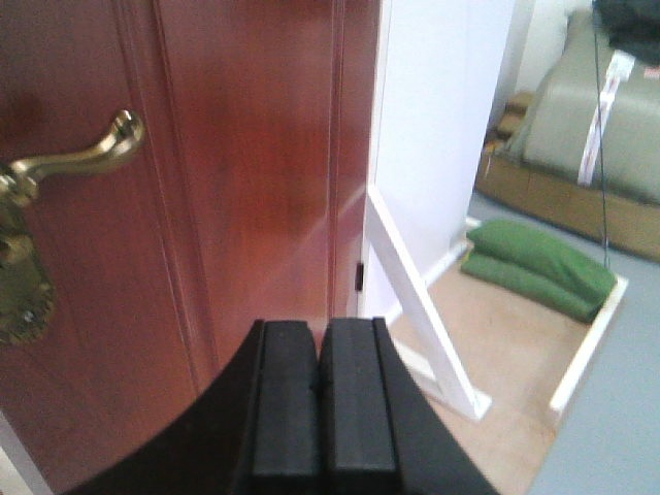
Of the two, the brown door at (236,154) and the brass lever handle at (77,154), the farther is the brown door.
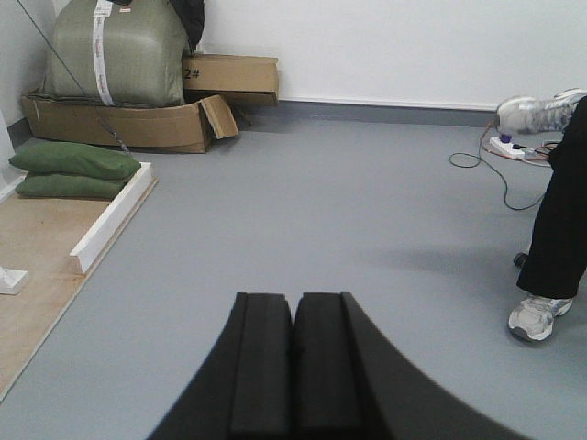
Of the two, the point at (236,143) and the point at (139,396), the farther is the point at (236,143).
